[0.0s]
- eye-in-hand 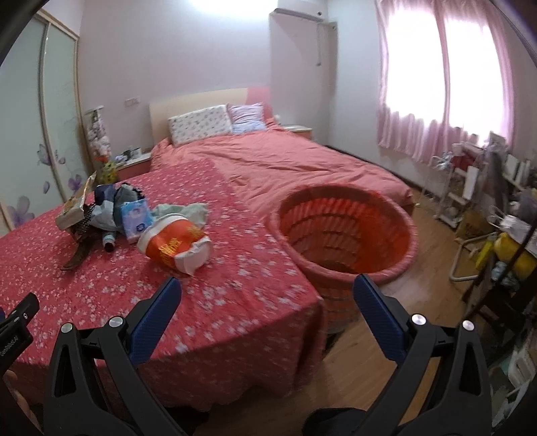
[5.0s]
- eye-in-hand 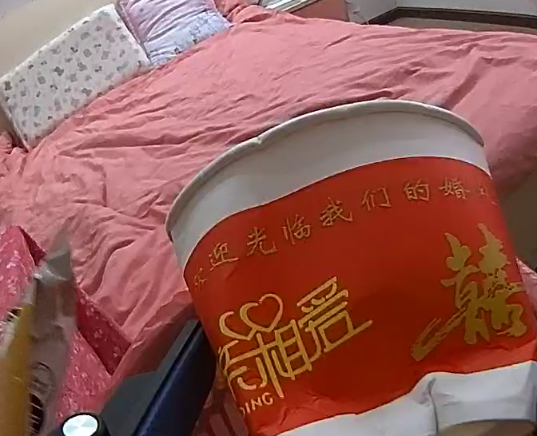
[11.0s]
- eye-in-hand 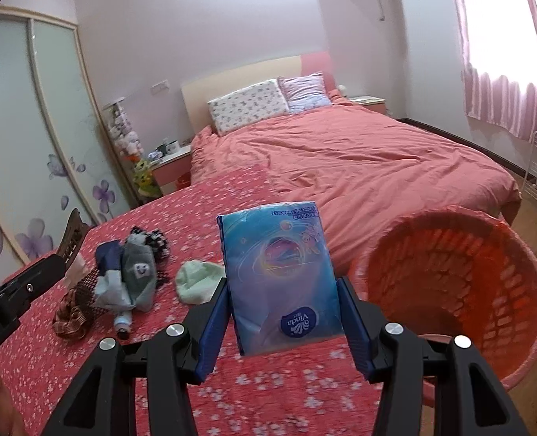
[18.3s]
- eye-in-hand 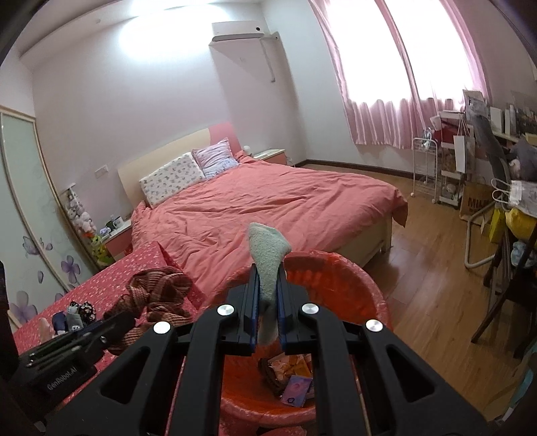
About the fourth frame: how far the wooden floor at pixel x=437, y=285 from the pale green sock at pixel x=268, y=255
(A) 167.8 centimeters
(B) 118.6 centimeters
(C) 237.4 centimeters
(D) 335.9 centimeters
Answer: (B) 118.6 centimeters
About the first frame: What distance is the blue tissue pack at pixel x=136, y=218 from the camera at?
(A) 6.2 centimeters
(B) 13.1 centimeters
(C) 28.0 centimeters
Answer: (C) 28.0 centimeters
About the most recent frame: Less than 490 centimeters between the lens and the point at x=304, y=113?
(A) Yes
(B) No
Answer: (A) Yes
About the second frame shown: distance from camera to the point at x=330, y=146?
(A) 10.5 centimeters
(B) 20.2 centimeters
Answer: (A) 10.5 centimeters
